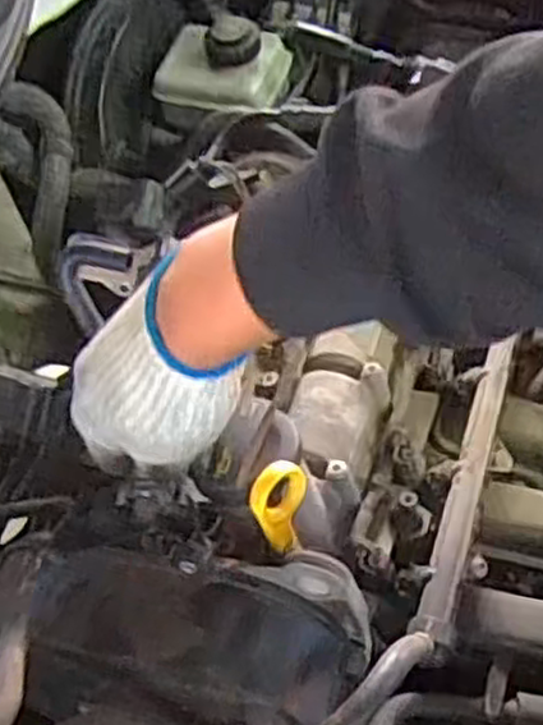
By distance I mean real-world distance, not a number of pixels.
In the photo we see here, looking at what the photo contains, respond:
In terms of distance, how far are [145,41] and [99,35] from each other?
72 mm

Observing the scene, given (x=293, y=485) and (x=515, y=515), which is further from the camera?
(x=515, y=515)

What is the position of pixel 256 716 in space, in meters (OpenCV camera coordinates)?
(-0.008, 0.181, 0.453)

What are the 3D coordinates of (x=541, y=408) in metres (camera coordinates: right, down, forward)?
(0.192, 0.035, 0.663)

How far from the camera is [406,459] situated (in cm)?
60.5

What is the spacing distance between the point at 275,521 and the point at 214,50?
50.4 centimetres

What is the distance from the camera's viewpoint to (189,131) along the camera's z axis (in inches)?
36.71

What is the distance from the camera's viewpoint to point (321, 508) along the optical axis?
573 mm

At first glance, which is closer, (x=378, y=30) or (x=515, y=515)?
(x=515, y=515)

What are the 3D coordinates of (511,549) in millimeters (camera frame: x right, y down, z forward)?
(163, 127, 616)

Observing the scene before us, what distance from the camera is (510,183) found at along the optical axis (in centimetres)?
34.7

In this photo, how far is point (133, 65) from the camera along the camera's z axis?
0.923 meters

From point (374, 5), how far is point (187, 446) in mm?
710

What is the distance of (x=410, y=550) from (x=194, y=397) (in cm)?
19.5

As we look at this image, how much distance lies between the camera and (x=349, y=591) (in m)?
0.476

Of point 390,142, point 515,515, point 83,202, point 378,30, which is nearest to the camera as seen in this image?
point 390,142

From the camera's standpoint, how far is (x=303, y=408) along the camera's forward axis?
60.9 cm

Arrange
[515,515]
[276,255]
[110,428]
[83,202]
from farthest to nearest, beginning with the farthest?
[83,202]
[515,515]
[110,428]
[276,255]

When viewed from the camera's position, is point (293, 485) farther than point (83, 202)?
No

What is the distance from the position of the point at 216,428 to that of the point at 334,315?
0.107 metres

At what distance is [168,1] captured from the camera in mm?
962

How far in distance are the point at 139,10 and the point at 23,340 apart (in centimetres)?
33.8

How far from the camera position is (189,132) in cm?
93.3
